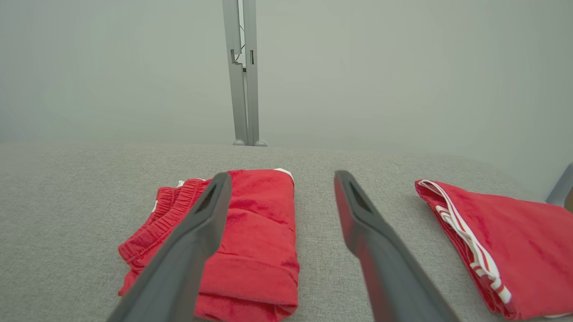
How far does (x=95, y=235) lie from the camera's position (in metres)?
0.268

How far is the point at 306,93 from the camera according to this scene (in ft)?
2.347

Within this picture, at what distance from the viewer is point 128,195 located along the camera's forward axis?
329 millimetres

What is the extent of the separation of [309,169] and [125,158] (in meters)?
0.310

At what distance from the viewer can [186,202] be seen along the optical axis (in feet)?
0.872

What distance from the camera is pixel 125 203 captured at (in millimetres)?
316

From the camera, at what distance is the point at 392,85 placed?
0.688 m

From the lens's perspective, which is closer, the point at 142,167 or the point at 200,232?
the point at 200,232

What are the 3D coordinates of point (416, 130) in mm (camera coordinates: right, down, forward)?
(368, -87, 745)

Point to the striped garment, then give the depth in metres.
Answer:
[512, 246], 0.262 metres

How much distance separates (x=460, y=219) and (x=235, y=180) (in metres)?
0.250

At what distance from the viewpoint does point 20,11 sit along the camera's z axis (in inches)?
25.25

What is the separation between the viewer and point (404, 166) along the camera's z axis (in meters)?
0.437

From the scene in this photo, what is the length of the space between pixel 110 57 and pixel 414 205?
0.837m

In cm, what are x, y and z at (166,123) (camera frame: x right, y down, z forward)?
(-37.8, -12.0, 78.7)

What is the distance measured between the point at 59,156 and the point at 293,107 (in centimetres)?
54.4

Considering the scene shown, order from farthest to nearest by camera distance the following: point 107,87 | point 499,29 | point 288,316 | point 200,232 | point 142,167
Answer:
point 107,87 > point 499,29 > point 142,167 > point 288,316 > point 200,232
